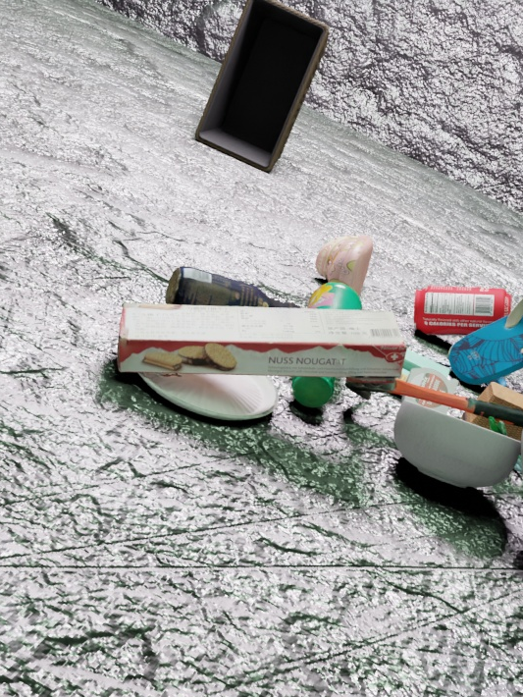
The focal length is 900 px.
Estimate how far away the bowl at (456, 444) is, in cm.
93.0
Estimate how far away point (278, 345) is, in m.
0.86
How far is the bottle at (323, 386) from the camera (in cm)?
104.4
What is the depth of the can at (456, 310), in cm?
135.9
